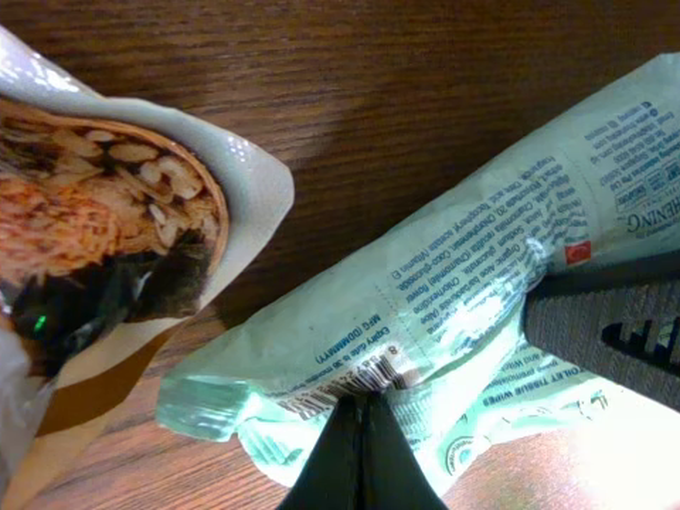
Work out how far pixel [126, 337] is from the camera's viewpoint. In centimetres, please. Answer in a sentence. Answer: Pixel [126, 337] has a depth from the camera of 6.1 centimetres.
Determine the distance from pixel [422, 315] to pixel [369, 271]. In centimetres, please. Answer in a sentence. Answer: A string stretched from pixel [422, 315] to pixel [369, 271] would measure 1.3 centimetres.
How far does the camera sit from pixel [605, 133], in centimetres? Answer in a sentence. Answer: The scene depth at pixel [605, 133] is 9.4 centimetres.
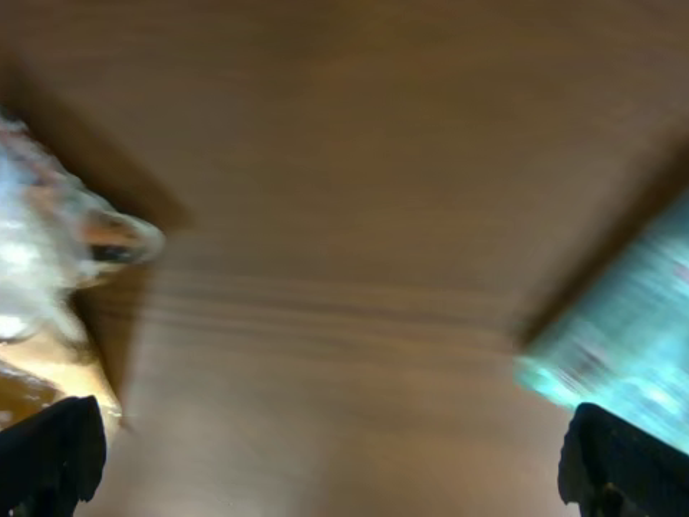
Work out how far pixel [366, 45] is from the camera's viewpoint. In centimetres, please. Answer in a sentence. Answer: Pixel [366, 45] has a depth from the camera of 21.2 centimetres.
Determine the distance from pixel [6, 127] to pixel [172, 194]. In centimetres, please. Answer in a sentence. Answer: A string stretched from pixel [6, 127] to pixel [172, 194] would measure 11.9 centimetres.
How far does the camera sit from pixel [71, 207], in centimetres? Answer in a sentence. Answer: The scene depth at pixel [71, 207] is 26.1 centimetres.
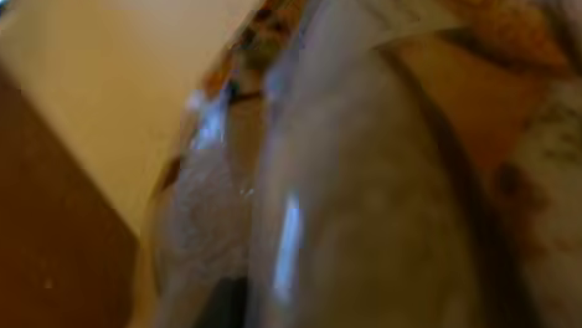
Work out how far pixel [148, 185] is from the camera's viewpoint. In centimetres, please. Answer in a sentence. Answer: Pixel [148, 185] has a depth from the camera of 38.0 centimetres.
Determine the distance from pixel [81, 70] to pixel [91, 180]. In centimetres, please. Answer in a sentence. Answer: A string stretched from pixel [81, 70] to pixel [91, 180] would measure 13.3 centimetres.
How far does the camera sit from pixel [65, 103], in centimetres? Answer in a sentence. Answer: The scene depth at pixel [65, 103] is 31.4 centimetres.
